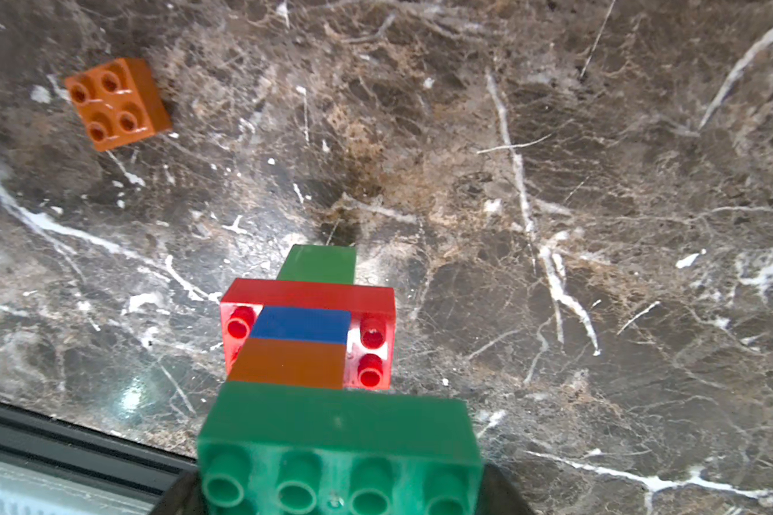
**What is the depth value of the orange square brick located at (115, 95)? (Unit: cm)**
Approximately 17.5 cm.

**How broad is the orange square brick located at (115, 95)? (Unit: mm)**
Approximately 36 mm.

